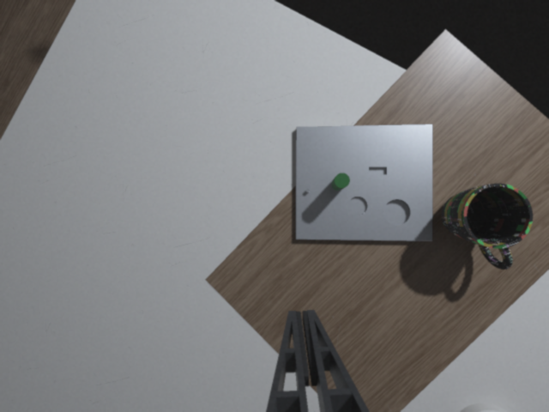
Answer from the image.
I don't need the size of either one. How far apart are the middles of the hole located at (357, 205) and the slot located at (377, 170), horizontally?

0.056m

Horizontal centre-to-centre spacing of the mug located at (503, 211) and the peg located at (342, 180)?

0.177m

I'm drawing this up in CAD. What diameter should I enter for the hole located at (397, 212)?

0.036m

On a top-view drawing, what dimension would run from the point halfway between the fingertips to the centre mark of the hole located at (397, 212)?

0.131m

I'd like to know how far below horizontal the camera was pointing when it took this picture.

84°

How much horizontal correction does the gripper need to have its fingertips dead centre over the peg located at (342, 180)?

0.094m

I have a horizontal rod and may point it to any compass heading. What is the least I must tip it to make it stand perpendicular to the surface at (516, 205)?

2°

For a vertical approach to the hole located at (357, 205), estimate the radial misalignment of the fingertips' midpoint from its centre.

0.088m

